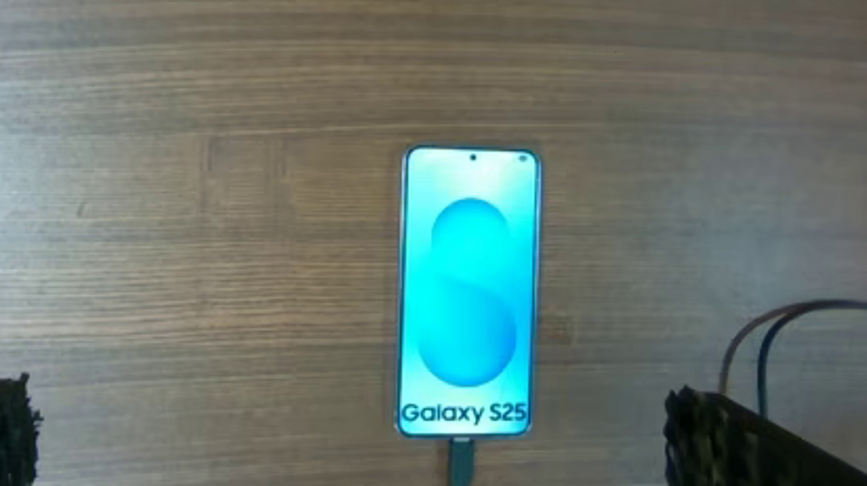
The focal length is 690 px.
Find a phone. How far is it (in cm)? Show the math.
Location: (470, 186)
Edge pixels: (464, 437), (472, 149)
Apparent span = sqrt((472 - 464)^2 + (437 - 149)^2) = 288 px
True span: about 14.6 cm
Distance = focal length * true span / apparent span = 690 * 14.6 / 288 = 35.0 cm
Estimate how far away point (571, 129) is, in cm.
36.2
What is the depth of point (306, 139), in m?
0.344
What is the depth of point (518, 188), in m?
0.350
